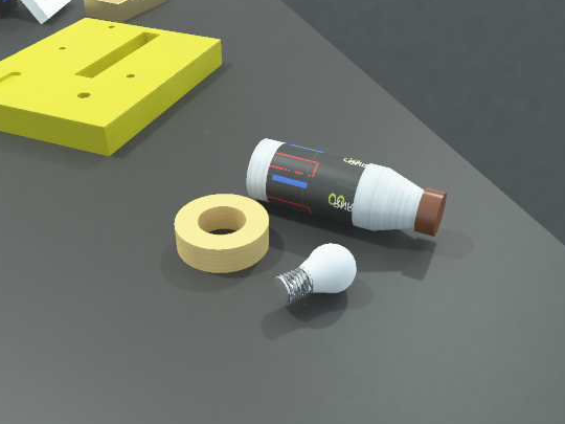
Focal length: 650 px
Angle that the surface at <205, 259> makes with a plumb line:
0°
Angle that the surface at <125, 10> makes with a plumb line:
0°
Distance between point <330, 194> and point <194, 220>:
91 mm
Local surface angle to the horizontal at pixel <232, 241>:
0°
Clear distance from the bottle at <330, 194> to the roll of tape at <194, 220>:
12 mm
